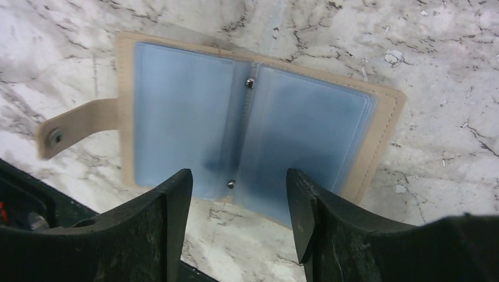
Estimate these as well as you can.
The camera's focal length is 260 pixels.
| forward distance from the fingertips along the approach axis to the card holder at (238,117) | 1 in |
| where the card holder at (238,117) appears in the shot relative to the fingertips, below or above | above |
